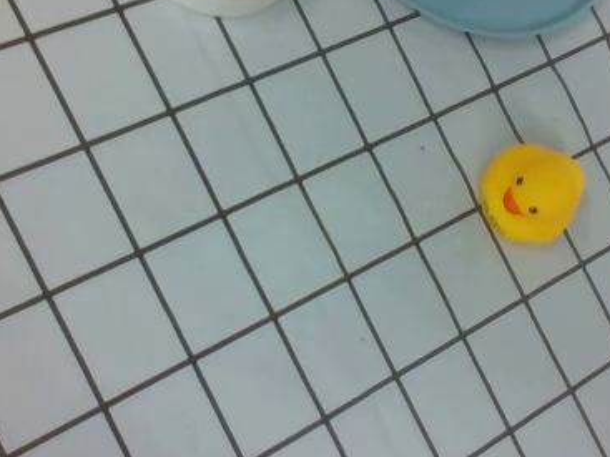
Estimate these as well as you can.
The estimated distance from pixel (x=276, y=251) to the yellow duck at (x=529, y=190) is 0.116 metres.
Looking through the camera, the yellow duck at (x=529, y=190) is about 0.447 metres away.
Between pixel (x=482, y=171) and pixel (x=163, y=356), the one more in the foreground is pixel (x=163, y=356).
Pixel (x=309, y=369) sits 0.425 metres from the camera.
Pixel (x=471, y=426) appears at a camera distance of 0.453 metres.
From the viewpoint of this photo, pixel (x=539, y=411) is 0.470 metres away.
